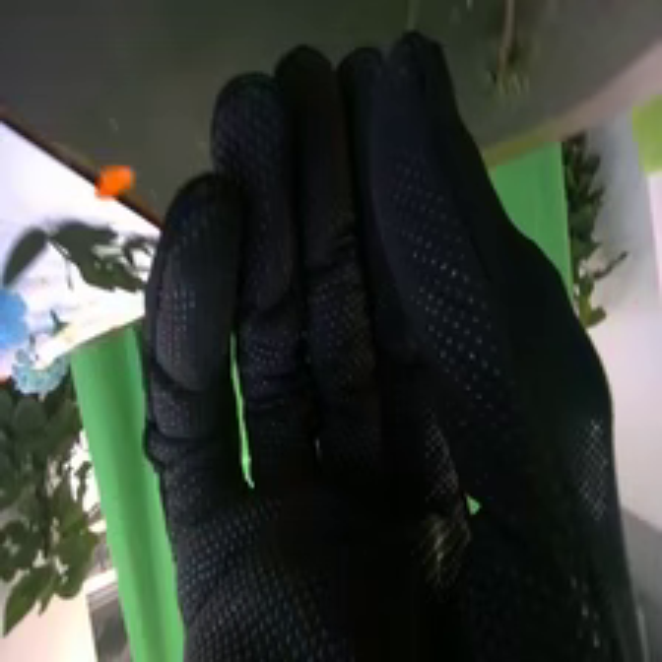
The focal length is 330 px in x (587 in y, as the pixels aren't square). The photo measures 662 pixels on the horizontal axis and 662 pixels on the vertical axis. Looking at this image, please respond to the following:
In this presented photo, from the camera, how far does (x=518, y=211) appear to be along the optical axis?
4.368ft

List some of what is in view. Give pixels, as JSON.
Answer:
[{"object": "blue flower", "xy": [13, 317]}]

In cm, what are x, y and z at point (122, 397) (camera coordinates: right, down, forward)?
(-84.4, 15.4, 132.2)

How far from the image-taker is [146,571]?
133.5 cm

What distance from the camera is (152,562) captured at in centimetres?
133.9

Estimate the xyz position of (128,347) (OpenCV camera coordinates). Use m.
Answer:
(-0.825, 0.042, 1.331)

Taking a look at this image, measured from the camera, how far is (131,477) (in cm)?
132.8

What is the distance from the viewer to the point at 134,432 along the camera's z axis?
1.331 metres

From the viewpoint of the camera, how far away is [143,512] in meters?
1.335

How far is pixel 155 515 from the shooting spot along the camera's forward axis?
4.409 ft

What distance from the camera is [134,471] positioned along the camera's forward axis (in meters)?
1.330
